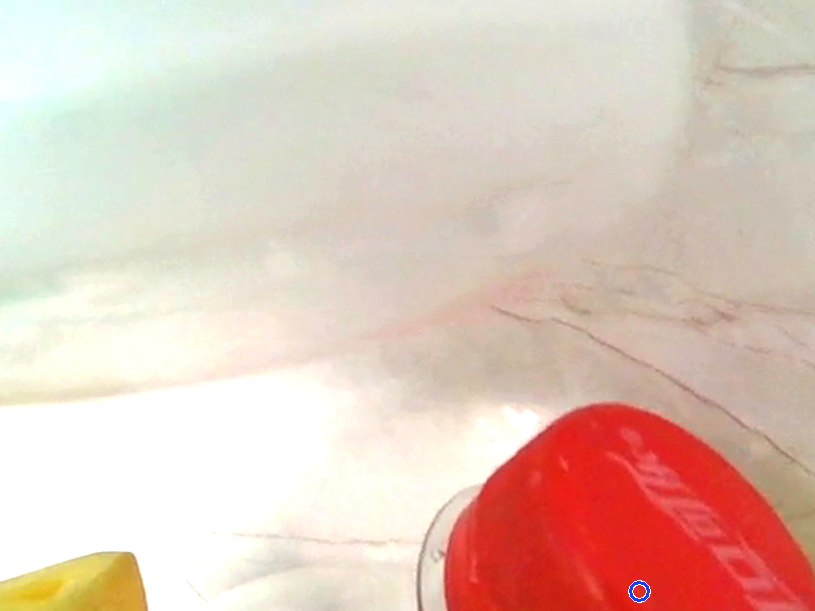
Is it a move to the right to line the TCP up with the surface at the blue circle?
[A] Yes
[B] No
[A]

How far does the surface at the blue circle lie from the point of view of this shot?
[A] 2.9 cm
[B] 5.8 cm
[B]

